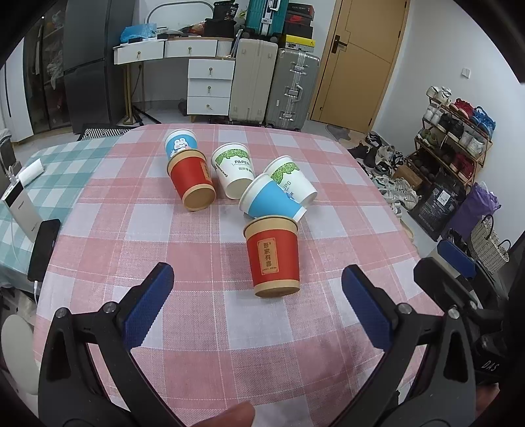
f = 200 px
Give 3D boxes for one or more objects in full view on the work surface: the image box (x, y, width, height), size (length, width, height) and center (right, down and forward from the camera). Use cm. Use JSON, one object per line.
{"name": "red paper cup", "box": [244, 216, 56, 82], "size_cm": [8.2, 6.0, 7.0], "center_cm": [0.8, 5.9, 23.9]}

